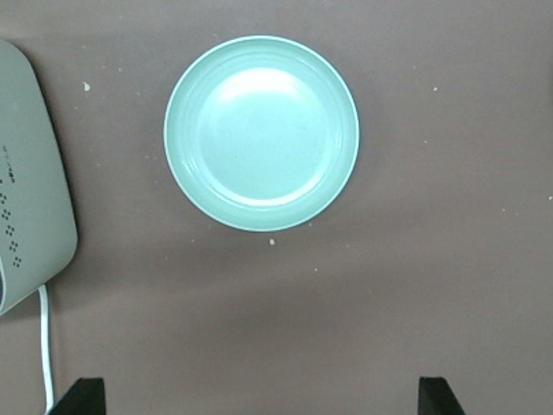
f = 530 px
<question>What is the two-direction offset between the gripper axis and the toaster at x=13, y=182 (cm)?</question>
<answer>Go 22.8 centimeters left and 4.2 centimeters up.</answer>
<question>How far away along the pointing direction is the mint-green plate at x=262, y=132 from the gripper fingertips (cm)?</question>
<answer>40.3 centimeters.</answer>
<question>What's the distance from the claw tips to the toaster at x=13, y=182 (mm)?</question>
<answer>Close to 364 millimeters.</answer>
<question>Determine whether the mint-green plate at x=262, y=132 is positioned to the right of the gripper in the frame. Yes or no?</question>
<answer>No</answer>
